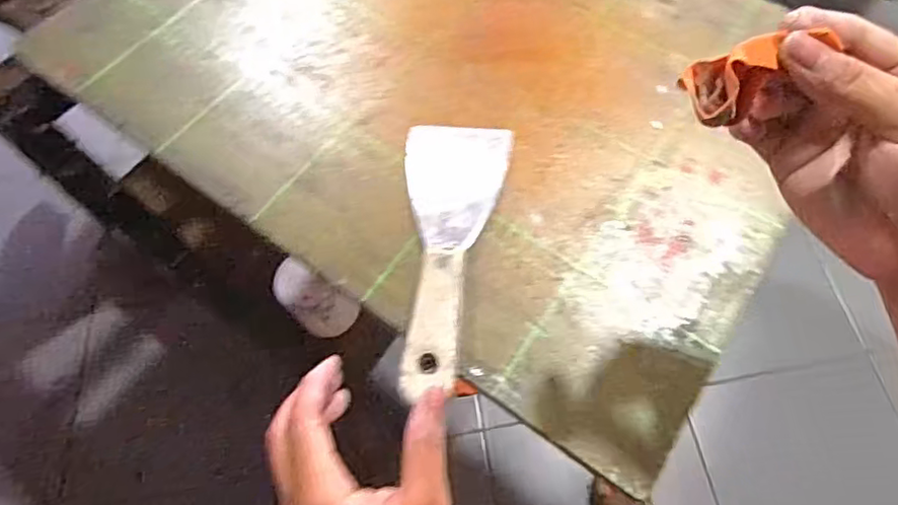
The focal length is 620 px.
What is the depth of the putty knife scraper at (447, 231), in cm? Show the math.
Endpoints: (435, 126), (412, 405)
Actual span ≈ 18.2 cm
Span in pixels = √((435 - 412)² + (405 - 126)²) = 280 px
Distance from the camera = focal length × actual span / span in pixels = 620 × 18.2 / 280 = 40.3 cm
